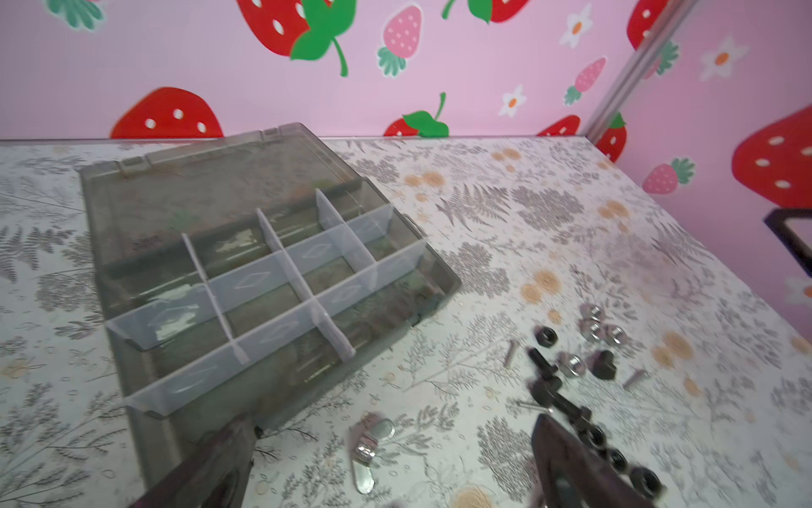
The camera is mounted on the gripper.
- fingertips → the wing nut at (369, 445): 18.7 centimeters
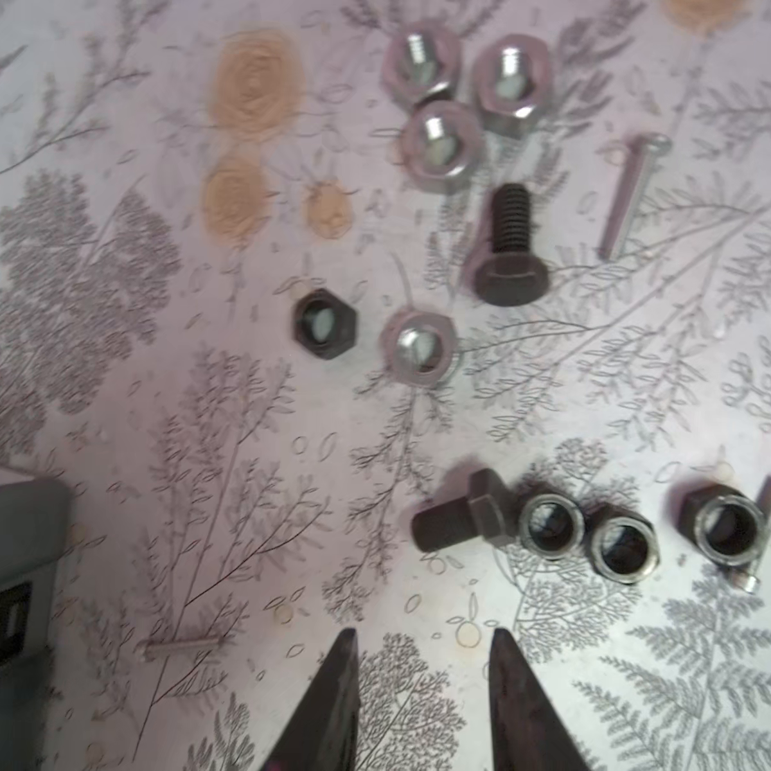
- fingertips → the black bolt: 5.0 centimeters
